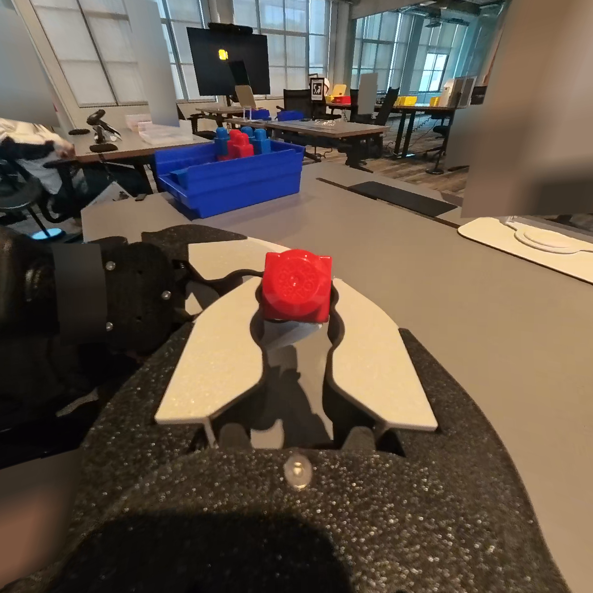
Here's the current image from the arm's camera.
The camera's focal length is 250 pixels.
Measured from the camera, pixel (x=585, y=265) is 36 cm away.
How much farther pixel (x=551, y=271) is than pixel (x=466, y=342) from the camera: 10 cm.
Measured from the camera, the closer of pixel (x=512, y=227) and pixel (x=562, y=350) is pixel (x=562, y=350).
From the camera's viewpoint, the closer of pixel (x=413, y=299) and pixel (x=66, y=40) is pixel (x=413, y=299).
